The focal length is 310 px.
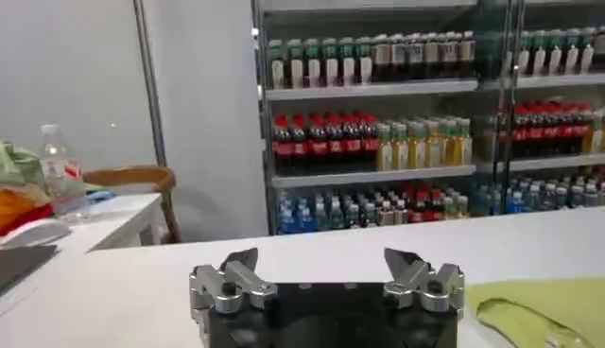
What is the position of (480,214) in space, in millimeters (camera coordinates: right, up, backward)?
(794, -162, -1391)

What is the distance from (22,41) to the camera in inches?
65.29

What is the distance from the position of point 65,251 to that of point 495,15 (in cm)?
153.4

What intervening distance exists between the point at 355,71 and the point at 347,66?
47mm

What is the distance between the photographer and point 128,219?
72.9cm

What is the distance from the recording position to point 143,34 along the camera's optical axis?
1664 millimetres

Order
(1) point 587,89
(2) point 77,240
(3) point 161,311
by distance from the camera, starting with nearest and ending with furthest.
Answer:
1. (3) point 161,311
2. (2) point 77,240
3. (1) point 587,89

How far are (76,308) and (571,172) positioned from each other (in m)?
2.117

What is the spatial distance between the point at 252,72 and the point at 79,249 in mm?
1377

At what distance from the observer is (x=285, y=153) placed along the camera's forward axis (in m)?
1.294

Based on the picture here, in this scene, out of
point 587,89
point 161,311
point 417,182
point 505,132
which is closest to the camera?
point 161,311

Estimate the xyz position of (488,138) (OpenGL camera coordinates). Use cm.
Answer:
(76.8, 16.4, -128.9)

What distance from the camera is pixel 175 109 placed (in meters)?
1.773

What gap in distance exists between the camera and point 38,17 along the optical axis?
1637 mm

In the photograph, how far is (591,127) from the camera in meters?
1.403

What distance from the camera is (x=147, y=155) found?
182.0cm

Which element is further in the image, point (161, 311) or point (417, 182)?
point (417, 182)

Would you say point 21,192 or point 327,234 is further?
point 21,192

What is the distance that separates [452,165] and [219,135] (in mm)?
1242

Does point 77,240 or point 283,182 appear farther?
point 283,182

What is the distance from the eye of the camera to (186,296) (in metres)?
0.415

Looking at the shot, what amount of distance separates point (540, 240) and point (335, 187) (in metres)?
1.059

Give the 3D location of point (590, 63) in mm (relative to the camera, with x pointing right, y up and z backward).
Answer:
(1259, 501, -1364)
